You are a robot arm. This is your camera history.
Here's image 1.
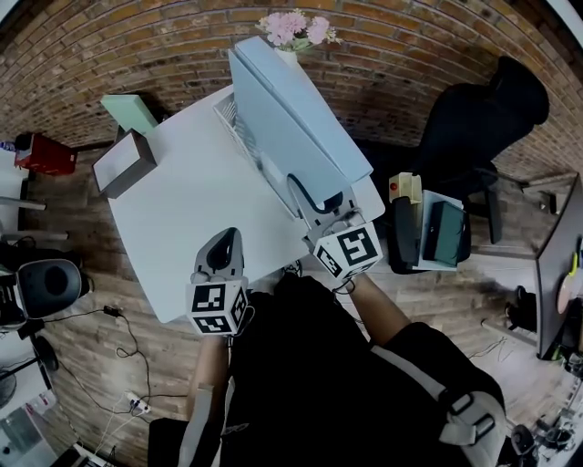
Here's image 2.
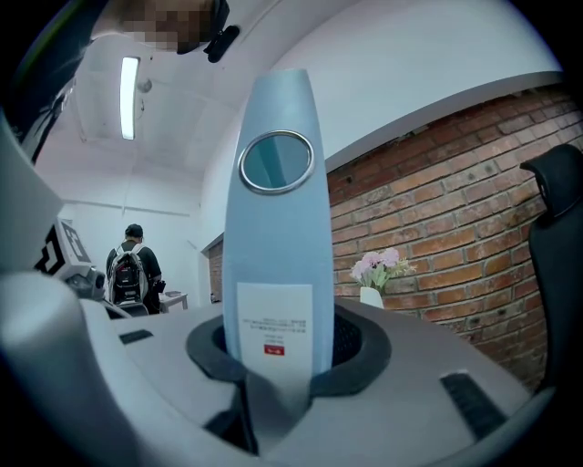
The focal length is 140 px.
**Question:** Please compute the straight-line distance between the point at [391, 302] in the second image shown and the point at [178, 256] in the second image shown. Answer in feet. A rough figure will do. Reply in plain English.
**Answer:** As the crow flies, the point at [391, 302] in the second image shown to the point at [178, 256] in the second image shown is 9 ft.

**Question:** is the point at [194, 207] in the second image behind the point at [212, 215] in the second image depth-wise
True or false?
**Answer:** true

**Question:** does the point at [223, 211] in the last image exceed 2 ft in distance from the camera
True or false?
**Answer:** true

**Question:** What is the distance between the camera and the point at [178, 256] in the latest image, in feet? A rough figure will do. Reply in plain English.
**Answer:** In camera coordinates, the point at [178, 256] in the latest image has a depth of 6 ft.

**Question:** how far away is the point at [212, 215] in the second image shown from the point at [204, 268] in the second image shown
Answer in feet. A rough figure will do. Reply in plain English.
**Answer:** The point at [212, 215] in the second image shown lies at a distance from the point at [204, 268] in the second image shown of about 4 ft.

